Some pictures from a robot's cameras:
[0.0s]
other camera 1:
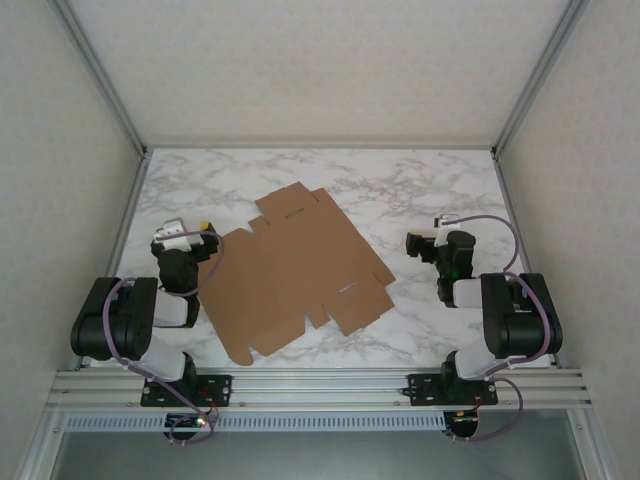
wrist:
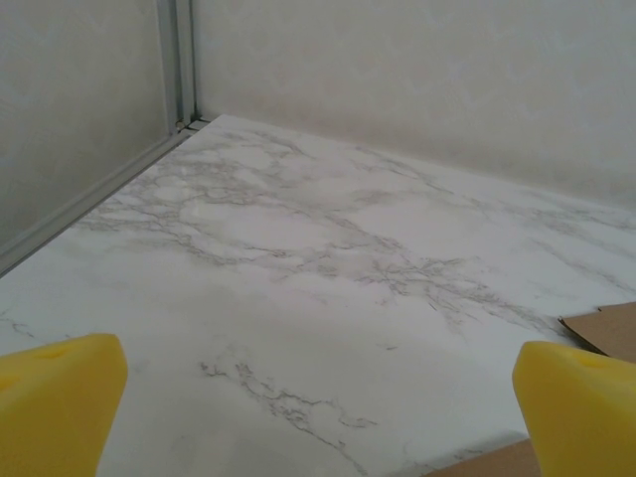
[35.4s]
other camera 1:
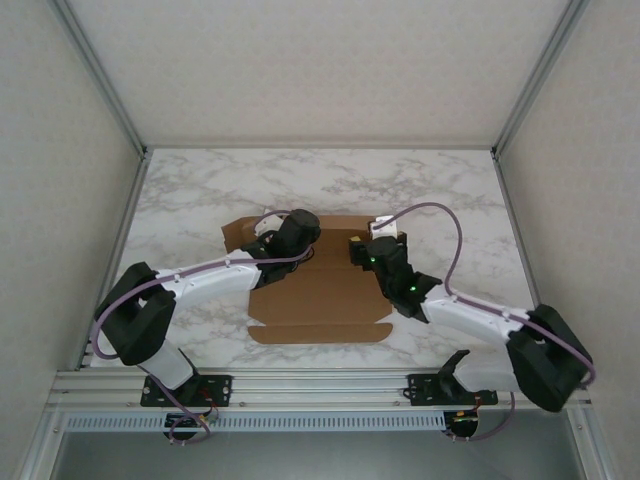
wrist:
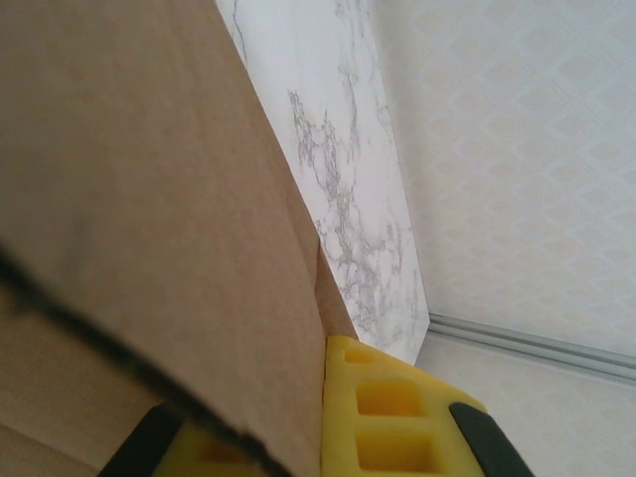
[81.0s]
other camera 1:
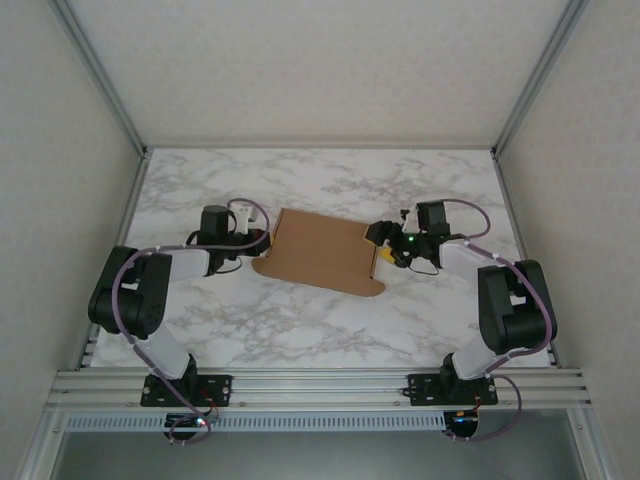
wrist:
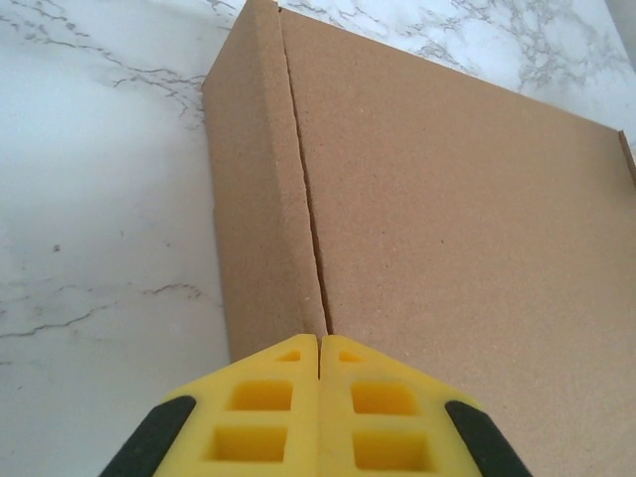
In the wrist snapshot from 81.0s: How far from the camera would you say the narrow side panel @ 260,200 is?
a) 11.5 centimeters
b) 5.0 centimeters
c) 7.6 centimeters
a
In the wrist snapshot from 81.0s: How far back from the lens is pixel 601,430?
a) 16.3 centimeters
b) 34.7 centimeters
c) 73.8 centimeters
a
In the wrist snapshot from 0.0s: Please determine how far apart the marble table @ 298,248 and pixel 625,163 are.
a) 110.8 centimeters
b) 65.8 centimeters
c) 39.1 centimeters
c
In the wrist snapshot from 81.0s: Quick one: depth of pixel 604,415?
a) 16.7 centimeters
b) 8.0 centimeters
a
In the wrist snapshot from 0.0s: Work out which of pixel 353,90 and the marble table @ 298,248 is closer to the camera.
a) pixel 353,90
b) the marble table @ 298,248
b
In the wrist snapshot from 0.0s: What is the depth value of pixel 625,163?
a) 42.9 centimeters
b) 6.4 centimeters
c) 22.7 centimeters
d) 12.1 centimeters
a
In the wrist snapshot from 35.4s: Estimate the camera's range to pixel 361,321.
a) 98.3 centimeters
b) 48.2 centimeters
b
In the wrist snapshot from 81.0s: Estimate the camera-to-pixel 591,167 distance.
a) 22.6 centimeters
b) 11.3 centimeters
a
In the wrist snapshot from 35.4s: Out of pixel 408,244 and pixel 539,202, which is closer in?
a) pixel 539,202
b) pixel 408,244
a
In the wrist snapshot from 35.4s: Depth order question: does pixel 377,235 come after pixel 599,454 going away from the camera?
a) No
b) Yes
a
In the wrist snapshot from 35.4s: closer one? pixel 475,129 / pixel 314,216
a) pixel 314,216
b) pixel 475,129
a
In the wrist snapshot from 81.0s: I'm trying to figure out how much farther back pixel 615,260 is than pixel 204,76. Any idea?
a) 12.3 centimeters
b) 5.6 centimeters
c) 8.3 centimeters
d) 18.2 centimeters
b
